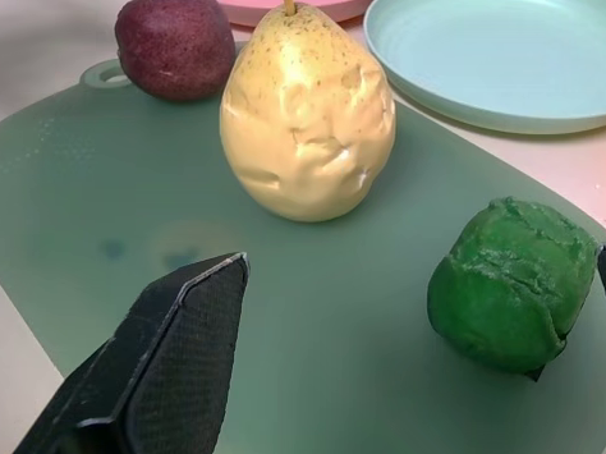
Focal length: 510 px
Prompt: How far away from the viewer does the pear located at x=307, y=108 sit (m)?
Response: 0.178 meters

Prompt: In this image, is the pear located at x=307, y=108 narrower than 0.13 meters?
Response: Yep

